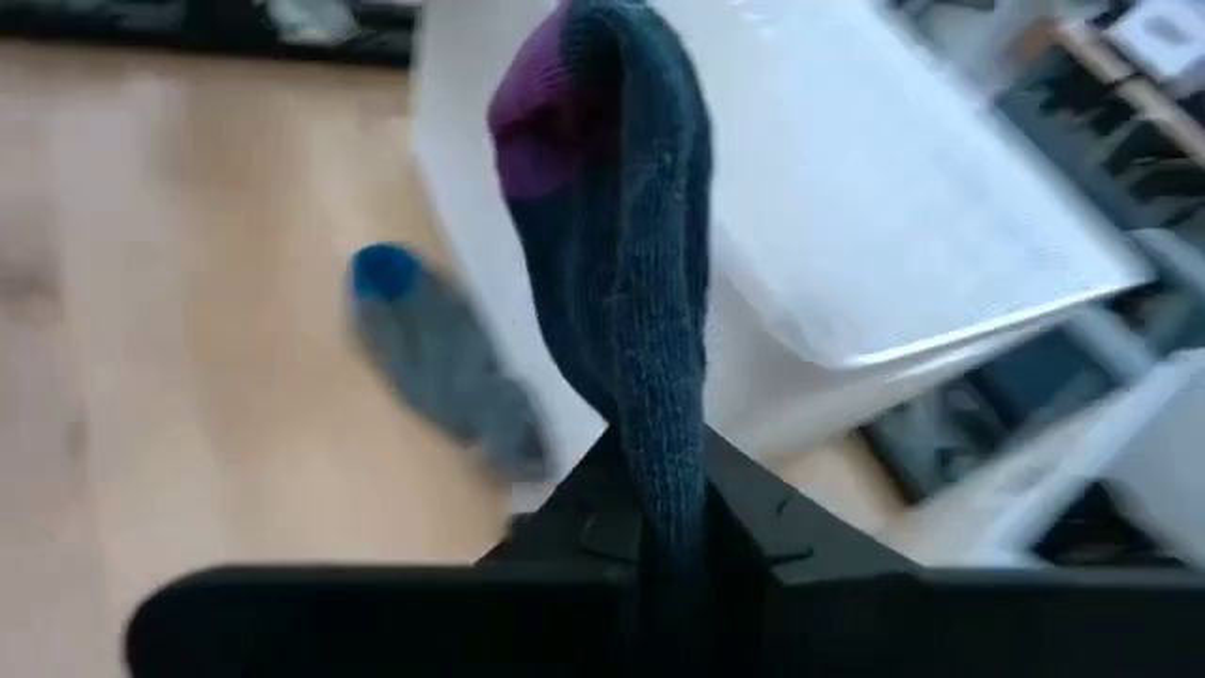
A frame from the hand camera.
I'd like to know the width of the sock @ (424, 339).
a: 11.8 cm
b: 8.3 cm
c: 4.2 cm
d: 5.9 cm
d
How long is the sock @ (424, 339) in actual size?
a: 11.5 cm
b: 17.0 cm
b
Camera distance of the sock @ (424, 339)?
a: 59.9 cm
b: 35.8 cm
c: 21.4 cm
b
